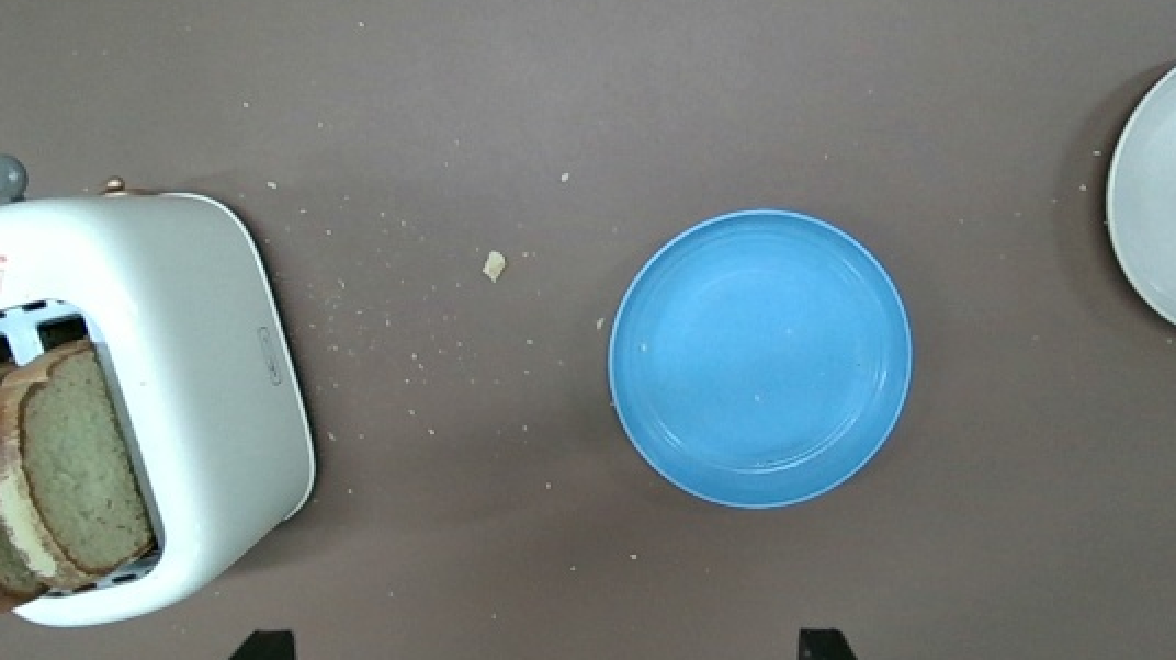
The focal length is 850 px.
Input: Looking at the blue plate, how wide is it in centimetres? Tell me briefly.
Output: The blue plate: about 19.9 cm.
Input: Find which of the slice at pixel [49, 439] and the blue plate lies farther from the camera. Tell me briefly.
Output: It's the blue plate.
Input: What's the length of the vector from the slice at pixel [49, 439] to the white toaster at pixel [150, 275] in centimetres? Tell me briefly.
Output: 9.6 cm
